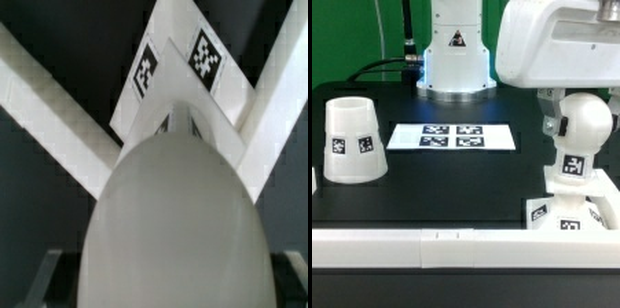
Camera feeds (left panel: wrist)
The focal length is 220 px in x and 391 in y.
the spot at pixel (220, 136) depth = 12.6cm
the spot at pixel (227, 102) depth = 16.6cm
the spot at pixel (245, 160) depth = 15.9cm
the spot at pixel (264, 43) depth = 17.0cm
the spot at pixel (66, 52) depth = 18.9cm
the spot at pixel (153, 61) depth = 17.2cm
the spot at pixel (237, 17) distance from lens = 16.9cm
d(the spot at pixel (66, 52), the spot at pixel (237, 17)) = 14.2cm
